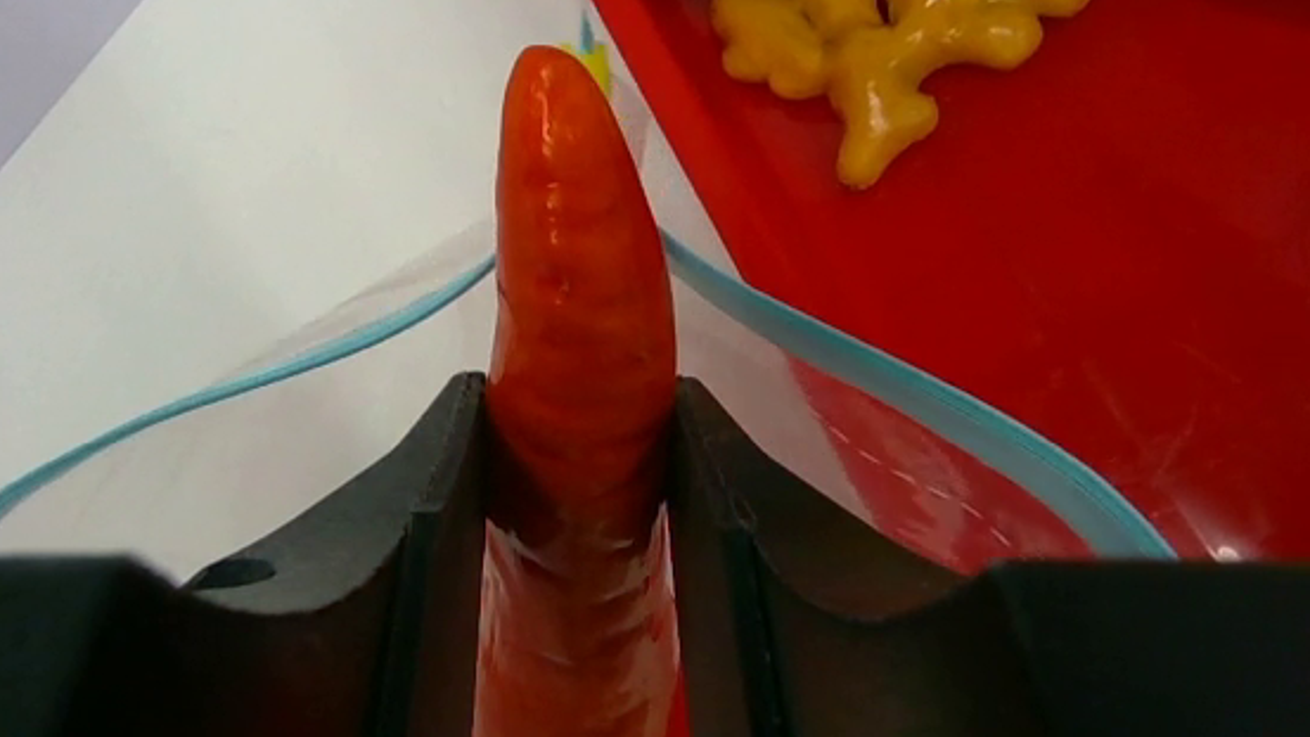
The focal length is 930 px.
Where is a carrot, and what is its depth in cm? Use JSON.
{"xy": [576, 614], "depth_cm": 13.2}
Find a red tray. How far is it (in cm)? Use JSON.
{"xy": [1105, 250], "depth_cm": 27.4}
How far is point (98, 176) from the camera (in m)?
0.492
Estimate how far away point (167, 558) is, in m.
0.397
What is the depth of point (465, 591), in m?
0.101
